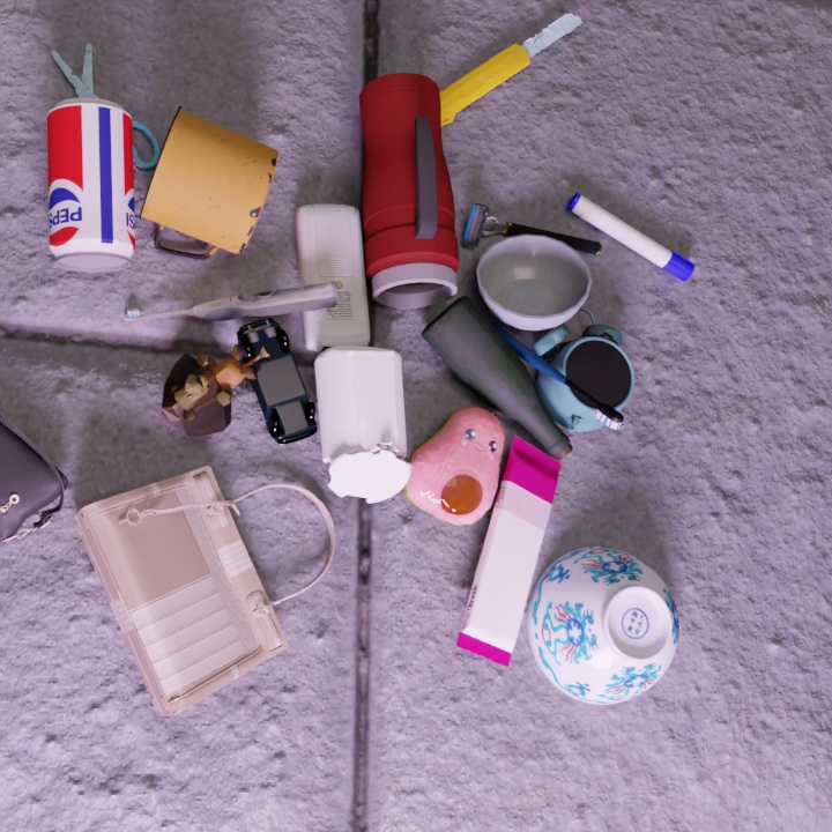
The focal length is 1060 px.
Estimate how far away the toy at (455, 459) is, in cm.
94.7
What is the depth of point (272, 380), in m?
0.910
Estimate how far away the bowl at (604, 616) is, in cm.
94.5
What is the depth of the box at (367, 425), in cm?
91.3
